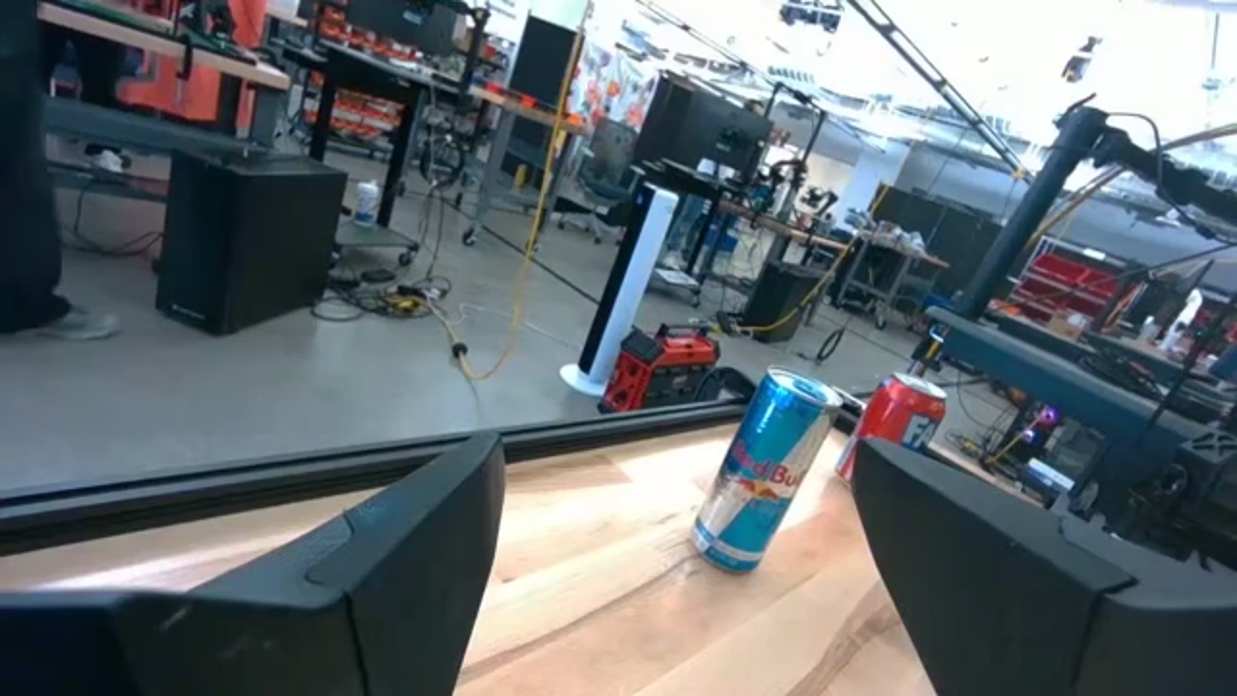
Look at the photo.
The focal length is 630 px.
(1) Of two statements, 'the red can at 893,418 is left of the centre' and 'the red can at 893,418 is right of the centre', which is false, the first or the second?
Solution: The first.
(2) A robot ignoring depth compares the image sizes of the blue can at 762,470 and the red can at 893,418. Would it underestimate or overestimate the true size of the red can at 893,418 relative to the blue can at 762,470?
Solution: Underestimate.
